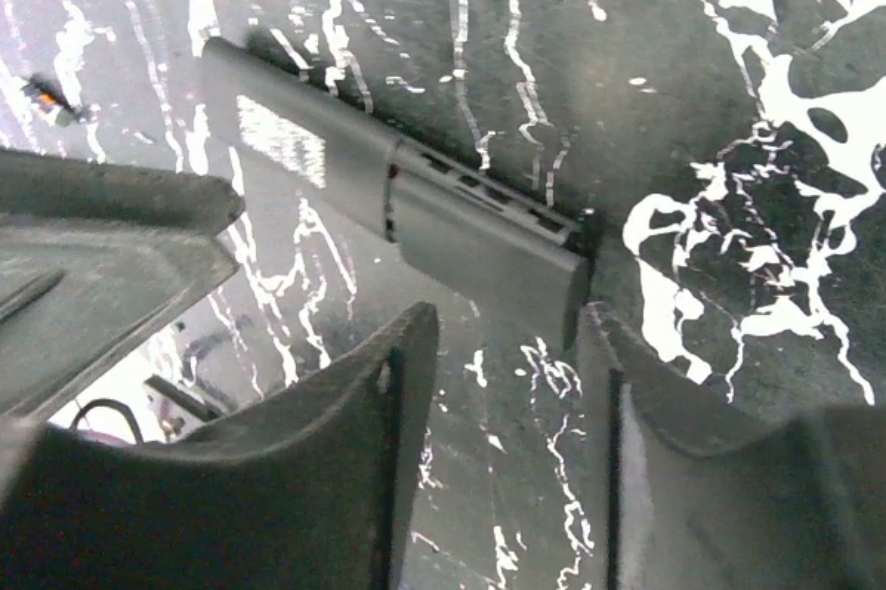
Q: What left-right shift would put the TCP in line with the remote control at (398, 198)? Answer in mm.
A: left: 33 mm
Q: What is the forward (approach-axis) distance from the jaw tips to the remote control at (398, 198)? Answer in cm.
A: 5.1 cm
